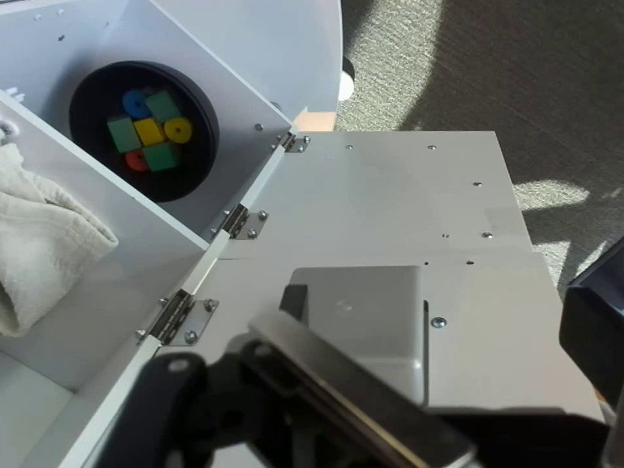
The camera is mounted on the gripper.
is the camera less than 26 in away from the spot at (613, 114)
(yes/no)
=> no
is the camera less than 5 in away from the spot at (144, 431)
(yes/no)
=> yes
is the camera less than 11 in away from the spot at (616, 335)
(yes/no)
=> yes
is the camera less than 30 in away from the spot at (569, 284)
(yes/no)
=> no
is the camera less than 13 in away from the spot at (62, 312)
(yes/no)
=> no
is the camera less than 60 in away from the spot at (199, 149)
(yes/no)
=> yes
